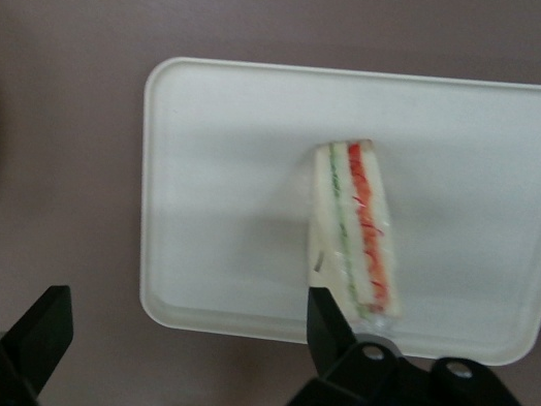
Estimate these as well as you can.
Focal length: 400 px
Give me the side offset to the sandwich located at column 356, row 231, measured from the fingertips. (Unit: m) Roughly is fine. Just the number. Positive means left. -> -0.11
how far do I still have to push forward to be even with the sandwich located at column 356, row 231
(Unit: m) Roughly is fine. Just the number. -> 0.14
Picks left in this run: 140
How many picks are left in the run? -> There are 140 picks left.
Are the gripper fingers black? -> Yes, the gripper fingers are black.
does the gripper need to shift left to line up with the tray located at column 220, row 199 -> No.
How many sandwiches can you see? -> There is one sandwich.
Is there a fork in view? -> No, there's no fork in view.
